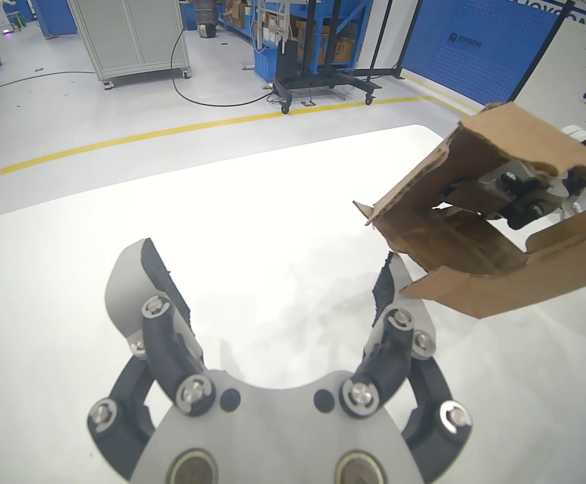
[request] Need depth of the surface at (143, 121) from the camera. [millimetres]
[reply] 1806 millimetres
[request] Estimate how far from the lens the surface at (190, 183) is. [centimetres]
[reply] 38.5 centimetres
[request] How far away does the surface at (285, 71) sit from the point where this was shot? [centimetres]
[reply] 194.6 centimetres
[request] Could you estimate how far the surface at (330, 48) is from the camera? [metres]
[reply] 2.113 metres
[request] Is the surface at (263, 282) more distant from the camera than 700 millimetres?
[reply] no
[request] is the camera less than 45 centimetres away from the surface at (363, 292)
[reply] yes
